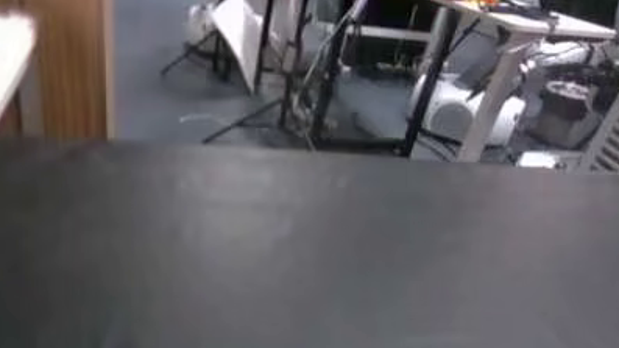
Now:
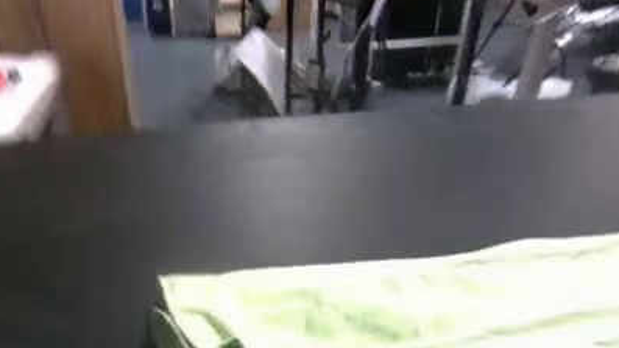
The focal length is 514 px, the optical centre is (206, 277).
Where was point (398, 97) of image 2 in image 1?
[365, 86]
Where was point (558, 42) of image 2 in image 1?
[522, 69]
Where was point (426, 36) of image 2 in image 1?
[400, 28]
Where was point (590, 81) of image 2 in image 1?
[540, 101]
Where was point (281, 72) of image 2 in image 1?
[256, 43]
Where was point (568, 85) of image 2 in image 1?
[523, 104]
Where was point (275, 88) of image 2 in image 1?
[247, 60]
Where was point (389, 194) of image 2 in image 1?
[367, 266]
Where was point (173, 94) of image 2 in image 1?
[142, 47]
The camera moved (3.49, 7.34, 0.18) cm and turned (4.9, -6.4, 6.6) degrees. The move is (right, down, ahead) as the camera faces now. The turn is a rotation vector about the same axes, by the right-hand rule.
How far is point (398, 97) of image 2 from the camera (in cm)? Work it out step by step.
Match in image 1: (365, 86)
Lens distortion: small
Without the rotation = (365, 86) rotated by (-4.9, 6.4, -6.6) degrees = (403, 108)
Parallax in y = 108 - 97 = 11 px
Pixels from centre = 108 - 277 = -169 px
Depth = (focal length * move down - pixels from centre * move ahead) / parallax = (514 * 7.34 - (-169) * 0.18) / 11 = (3772.76 - (-30.42)) / 11 = 3803.18 / 11 = 345.7 cm
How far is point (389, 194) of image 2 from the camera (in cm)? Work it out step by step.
Match in image 1: (367, 266)
Lens distortion: small
Without the rotation = (367, 266) rotated by (-4.9, 6.4, -6.6) degrees = (433, 288)
Parallax in y = 288 - 194 = 94 px
Pixels from centre = 288 - 277 = 11 px
Depth = (focal length * move down - pixels from centre * move ahead) / parallax = (514 * 7.34 - 11 * 0.18) / 94 = (3772.76 - 1.98) / 94 = 3770.78 / 94 = 40.1 cm
